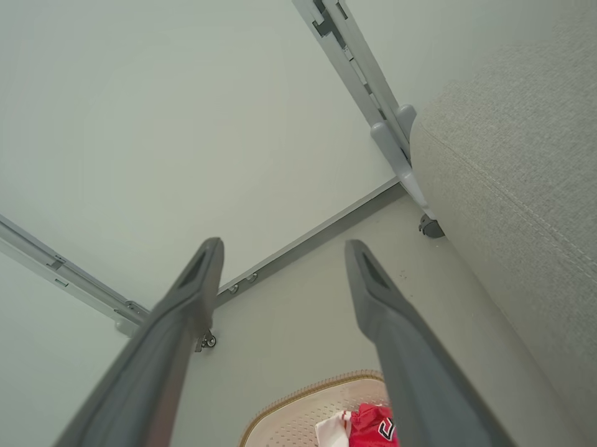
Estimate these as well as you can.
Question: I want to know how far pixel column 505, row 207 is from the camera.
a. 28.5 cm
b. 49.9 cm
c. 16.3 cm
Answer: a. 28.5 cm

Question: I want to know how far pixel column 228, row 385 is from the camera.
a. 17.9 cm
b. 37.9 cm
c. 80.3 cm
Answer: c. 80.3 cm

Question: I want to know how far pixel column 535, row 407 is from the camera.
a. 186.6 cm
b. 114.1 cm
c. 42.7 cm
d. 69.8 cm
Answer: c. 42.7 cm

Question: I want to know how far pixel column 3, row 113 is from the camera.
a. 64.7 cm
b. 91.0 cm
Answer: a. 64.7 cm

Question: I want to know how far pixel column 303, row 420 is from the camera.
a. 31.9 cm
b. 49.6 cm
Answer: b. 49.6 cm

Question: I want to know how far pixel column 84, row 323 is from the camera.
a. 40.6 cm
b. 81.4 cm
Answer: b. 81.4 cm

